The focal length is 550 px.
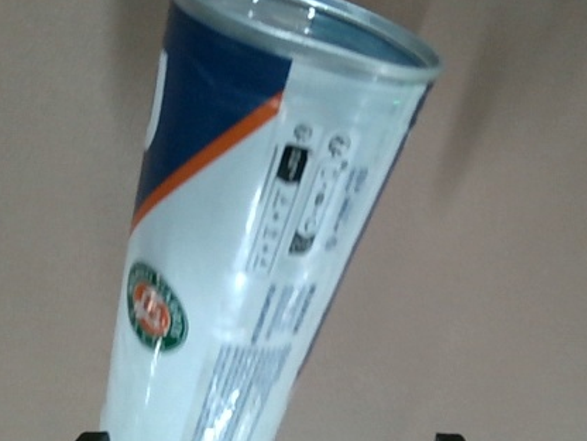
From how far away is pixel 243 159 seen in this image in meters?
0.135

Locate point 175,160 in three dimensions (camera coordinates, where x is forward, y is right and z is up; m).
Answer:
(0.144, -0.030, 0.015)

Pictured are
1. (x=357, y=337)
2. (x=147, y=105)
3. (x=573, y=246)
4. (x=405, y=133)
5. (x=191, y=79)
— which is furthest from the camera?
(x=357, y=337)

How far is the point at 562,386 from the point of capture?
0.274m

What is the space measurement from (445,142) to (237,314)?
0.108m

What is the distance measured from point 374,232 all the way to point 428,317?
0.178ft

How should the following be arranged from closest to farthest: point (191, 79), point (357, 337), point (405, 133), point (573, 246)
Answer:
point (191, 79) → point (405, 133) → point (573, 246) → point (357, 337)

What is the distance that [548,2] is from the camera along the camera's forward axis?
185 mm

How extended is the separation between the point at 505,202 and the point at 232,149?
135mm

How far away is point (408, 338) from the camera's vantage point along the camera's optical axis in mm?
260

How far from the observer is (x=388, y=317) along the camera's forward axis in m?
0.253

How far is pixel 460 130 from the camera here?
208 mm

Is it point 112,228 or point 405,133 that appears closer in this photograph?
point 405,133

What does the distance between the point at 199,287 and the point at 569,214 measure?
0.523 feet

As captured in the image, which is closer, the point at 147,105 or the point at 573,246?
the point at 147,105

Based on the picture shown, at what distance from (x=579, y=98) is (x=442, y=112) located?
5.0 centimetres

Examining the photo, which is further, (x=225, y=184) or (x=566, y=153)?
(x=566, y=153)

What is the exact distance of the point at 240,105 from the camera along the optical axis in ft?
0.422

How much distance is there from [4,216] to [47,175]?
0.030 meters

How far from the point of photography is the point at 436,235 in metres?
0.231

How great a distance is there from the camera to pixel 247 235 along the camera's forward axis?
0.144 metres

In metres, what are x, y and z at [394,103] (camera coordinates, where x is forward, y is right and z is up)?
(0.135, 0.025, 0.028)

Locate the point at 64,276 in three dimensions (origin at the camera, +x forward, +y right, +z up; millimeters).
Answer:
(246, -103, -25)
